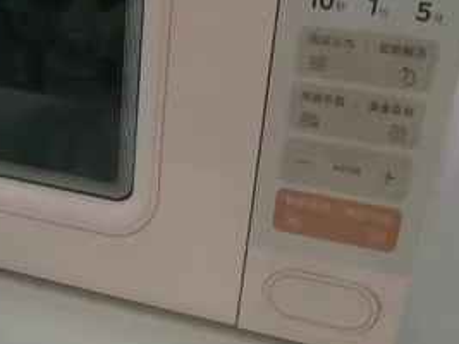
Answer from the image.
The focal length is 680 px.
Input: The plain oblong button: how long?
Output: 5.6 cm
